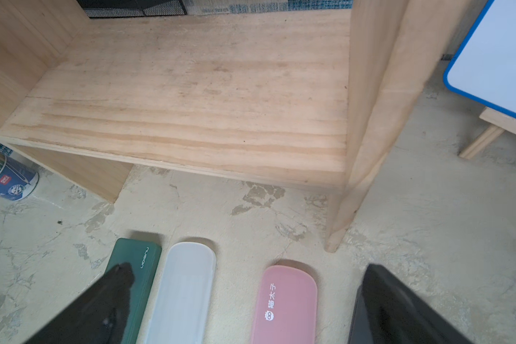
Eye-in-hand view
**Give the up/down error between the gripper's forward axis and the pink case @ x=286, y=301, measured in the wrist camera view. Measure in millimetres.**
down: 231 mm

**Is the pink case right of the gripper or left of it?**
right

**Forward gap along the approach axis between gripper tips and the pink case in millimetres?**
138 mm

